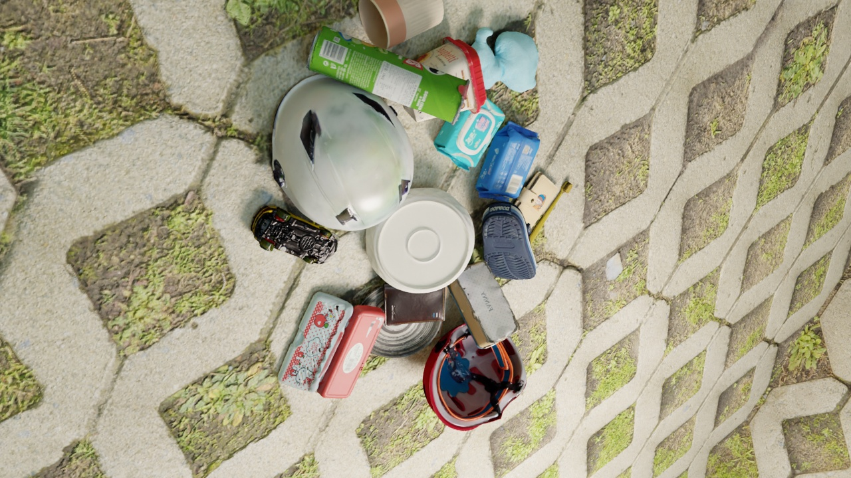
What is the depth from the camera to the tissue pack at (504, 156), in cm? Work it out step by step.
Edges: (520, 126), (491, 199)
True span across the line of sight: about 15.4 cm
Span in pixels = sqrt((520 - 491)^2 + (199 - 126)^2) = 79 px
Focal length: about 610 px
Distance = focal length * true span / span in pixels = 610 * 15.4 / 79 = 118.9 cm
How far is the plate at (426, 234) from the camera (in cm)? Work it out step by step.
Edges: (365, 240), (474, 240)
True span across the line of sight: about 20.1 cm
Span in pixels = 474 - 365 = 109 px
Distance = focal length * true span / span in pixels = 610 * 20.1 / 109 = 112.5 cm
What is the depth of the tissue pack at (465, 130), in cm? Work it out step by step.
Edges: (490, 100), (453, 162)
True span across the line of sight: about 13.2 cm
Span in pixels = sqrt((490 - 453)^2 + (162 - 100)^2) = 72 px
Distance = focal length * true span / span in pixels = 610 * 13.2 / 72 = 111.8 cm
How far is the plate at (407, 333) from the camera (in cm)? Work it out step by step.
Edges: (362, 303), (441, 326)
True span across the line of sight: about 16.7 cm
Span in pixels = sqrt((441 - 362)^2 + (326 - 303)^2) = 82 px
Distance = focal length * true span / span in pixels = 610 * 16.7 / 82 = 124.2 cm
